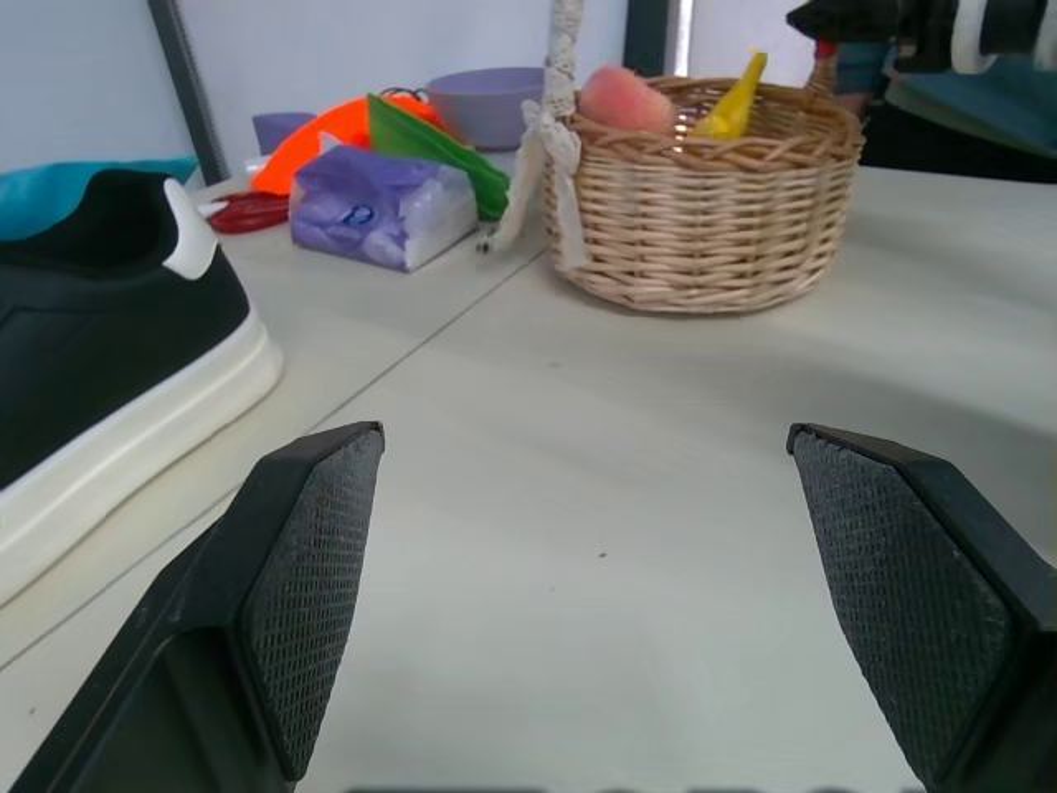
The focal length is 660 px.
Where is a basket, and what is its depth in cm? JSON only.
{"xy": [681, 223], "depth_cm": 36.5}
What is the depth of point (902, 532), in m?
0.07
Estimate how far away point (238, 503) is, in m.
0.07
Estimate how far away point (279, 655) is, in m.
0.06
